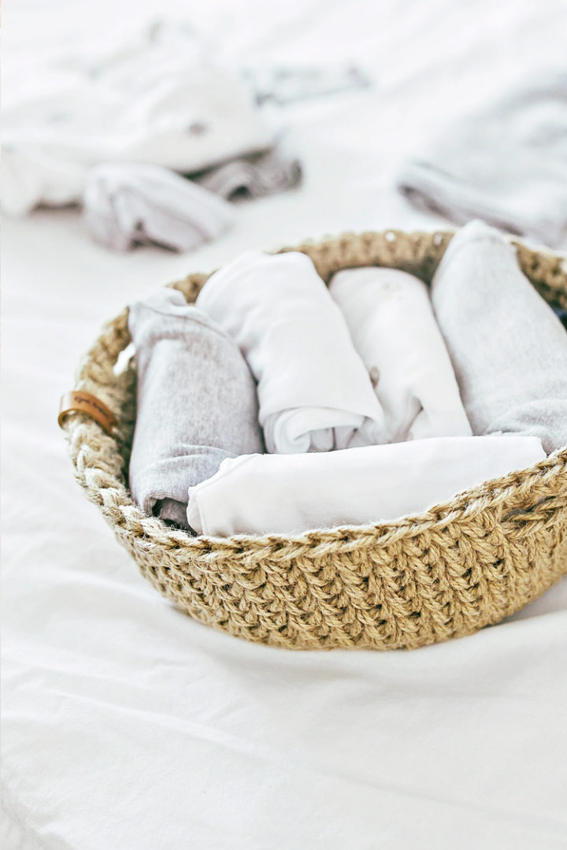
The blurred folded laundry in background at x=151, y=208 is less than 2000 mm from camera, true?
Yes
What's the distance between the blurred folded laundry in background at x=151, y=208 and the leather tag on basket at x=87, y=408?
307 mm
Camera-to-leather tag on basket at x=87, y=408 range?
524 mm
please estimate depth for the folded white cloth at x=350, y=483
457 mm
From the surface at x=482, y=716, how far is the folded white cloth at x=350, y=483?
122 mm
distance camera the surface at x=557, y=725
450 mm
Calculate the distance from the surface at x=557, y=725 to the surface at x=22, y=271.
517 mm
